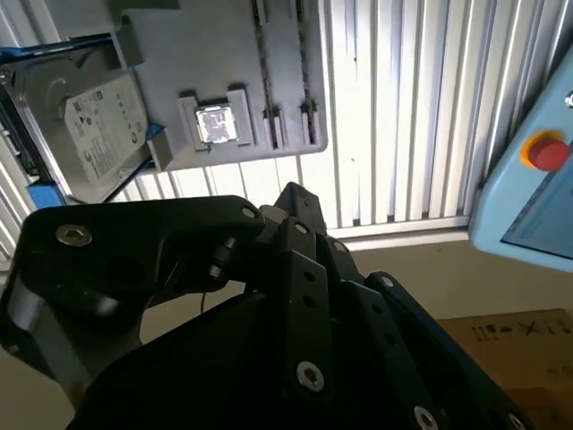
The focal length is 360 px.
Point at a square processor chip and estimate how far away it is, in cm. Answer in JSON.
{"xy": [216, 124], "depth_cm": 33.6}
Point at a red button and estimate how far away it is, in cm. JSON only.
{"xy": [546, 152], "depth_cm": 31.5}
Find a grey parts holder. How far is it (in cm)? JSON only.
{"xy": [225, 63], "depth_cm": 31.8}
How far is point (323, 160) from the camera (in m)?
0.377
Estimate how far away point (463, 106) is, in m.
0.345
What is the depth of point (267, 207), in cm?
13.3
